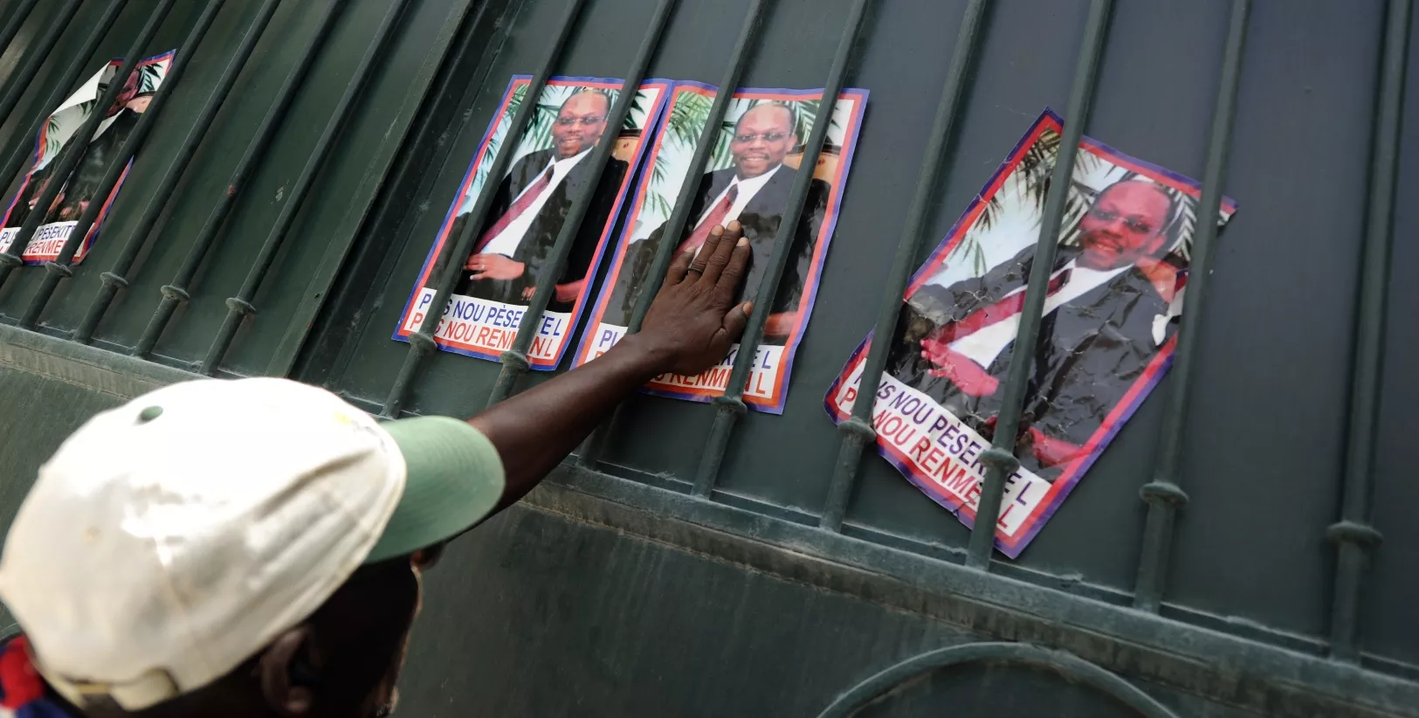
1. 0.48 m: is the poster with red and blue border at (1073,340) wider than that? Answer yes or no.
no
